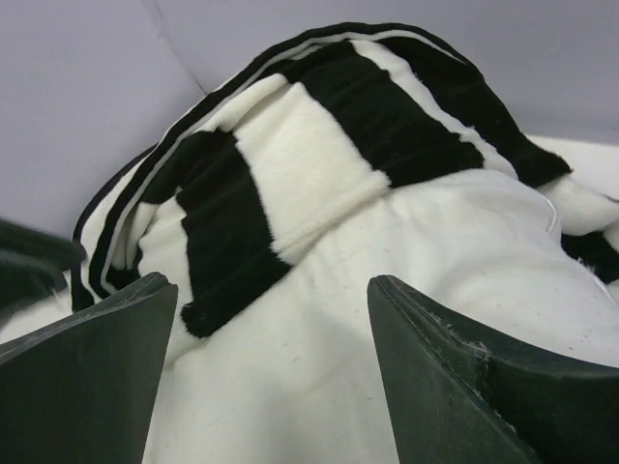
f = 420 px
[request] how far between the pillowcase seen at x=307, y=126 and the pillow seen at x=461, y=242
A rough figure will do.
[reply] 13cm.
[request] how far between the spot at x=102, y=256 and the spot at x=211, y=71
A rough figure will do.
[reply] 48cm.
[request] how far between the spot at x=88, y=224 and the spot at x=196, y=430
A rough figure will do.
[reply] 21cm.
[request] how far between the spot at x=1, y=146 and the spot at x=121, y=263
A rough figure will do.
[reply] 38cm.
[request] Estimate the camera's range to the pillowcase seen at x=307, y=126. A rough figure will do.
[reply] 28cm.
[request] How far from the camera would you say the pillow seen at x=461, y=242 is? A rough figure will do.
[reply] 21cm.
